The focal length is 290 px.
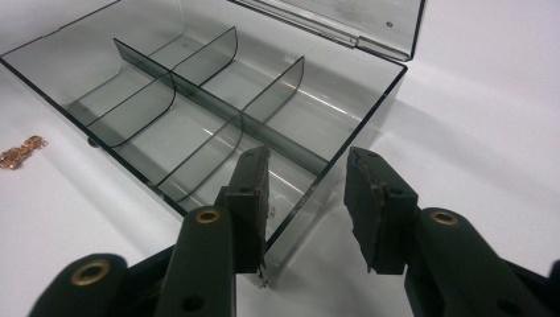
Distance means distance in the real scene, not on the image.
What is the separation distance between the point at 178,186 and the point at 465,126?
0.573 ft

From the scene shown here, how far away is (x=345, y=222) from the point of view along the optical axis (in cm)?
14.4

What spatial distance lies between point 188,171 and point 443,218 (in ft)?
0.37

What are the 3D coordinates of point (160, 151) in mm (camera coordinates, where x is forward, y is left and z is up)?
(170, 71, 4)

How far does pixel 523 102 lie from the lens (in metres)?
0.19

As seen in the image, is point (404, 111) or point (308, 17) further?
point (404, 111)

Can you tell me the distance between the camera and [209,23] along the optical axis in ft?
0.71

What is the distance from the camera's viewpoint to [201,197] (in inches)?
5.99

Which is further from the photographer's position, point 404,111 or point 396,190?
point 404,111

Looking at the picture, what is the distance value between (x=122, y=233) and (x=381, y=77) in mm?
157

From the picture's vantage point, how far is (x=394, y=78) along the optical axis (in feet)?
0.49

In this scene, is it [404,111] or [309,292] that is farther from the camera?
[404,111]

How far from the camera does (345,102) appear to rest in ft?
0.61

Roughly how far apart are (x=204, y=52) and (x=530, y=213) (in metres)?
0.21

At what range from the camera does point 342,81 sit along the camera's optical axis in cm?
17.6

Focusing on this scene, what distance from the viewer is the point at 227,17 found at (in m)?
0.20

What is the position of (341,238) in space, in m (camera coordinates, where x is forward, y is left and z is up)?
(0.139, -0.030, -0.039)

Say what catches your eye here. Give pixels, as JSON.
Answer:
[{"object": "box", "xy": [218, 119]}]
